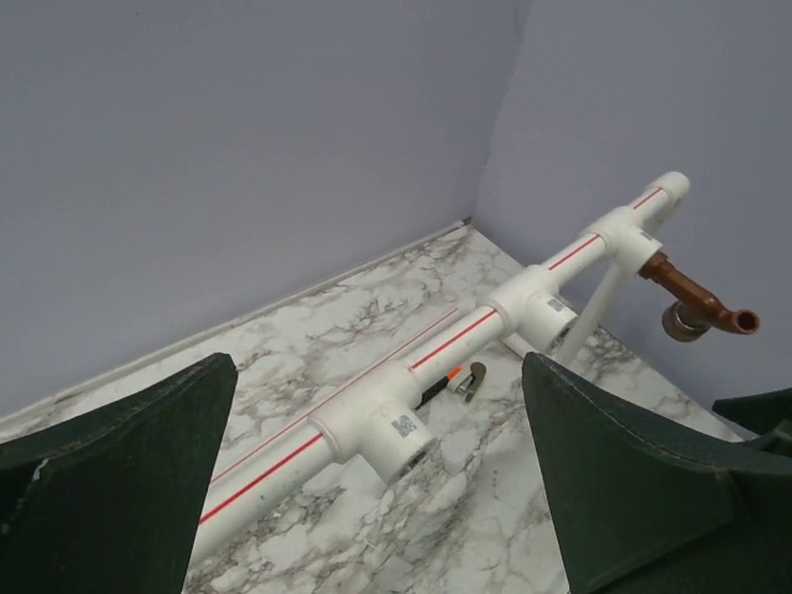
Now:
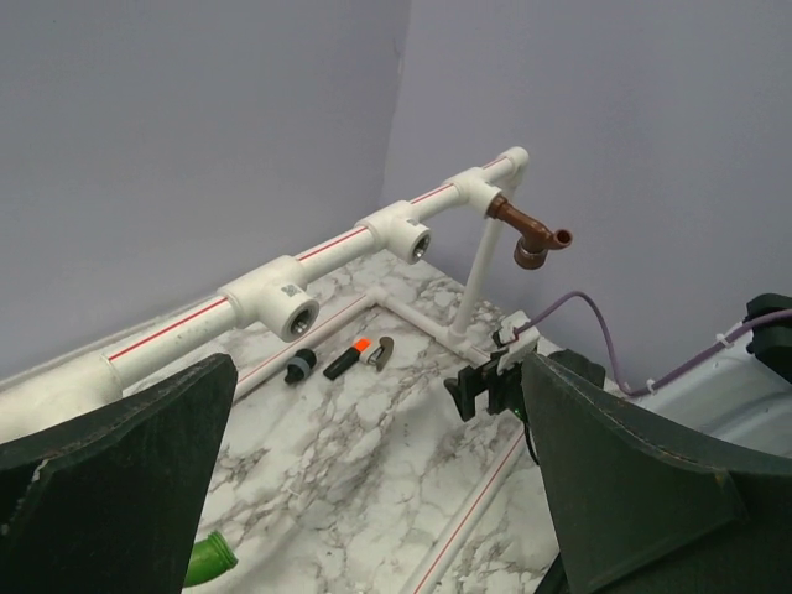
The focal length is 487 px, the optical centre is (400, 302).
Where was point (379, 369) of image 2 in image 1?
[468, 399]
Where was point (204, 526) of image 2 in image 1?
[274, 574]
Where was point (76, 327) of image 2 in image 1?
[156, 330]
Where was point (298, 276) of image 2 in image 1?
[412, 394]
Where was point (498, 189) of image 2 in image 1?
[657, 245]
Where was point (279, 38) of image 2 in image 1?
[385, 17]
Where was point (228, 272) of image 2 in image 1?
[310, 272]
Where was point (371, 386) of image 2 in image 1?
[459, 420]
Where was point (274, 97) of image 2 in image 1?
[374, 85]
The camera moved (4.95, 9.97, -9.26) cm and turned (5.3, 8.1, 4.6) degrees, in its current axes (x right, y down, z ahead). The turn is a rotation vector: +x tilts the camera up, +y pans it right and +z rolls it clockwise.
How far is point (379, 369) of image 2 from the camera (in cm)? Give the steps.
In image 1: (468, 399)
Lens distortion: small
With the camera's turn undone = (468, 399) rotated by (-5.3, -8.1, -4.6) degrees = (409, 442)
Shift in y = 442 - 369 = 73 px
Pixels from centre = 442 - 302 = 140 px
Depth = (focal length * move down - pixels from centre * move ahead) / shift = (487 * 9.97 - 140 * (-9.26)) / 73 = (4855.39 - (-1296.4)) / 73 = 6151.79 / 73 = 84.3 cm
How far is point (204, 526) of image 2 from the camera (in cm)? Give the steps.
In image 1: (274, 574)
Lens distortion: small
With the camera's turn undone = (274, 574) rotated by (-5.3, -8.1, -4.6) degrees = (214, 665)
Shift in y = 665 - 526 = 139 px
Pixels from centre = 665 - 302 = 363 px
Depth = (focal length * move down - pixels from centre * move ahead) / shift = (487 * 9.97 - 363 * (-9.26)) / 139 = (4855.39 - (-3361.38)) / 139 = 8216.77 / 139 = 59.1 cm
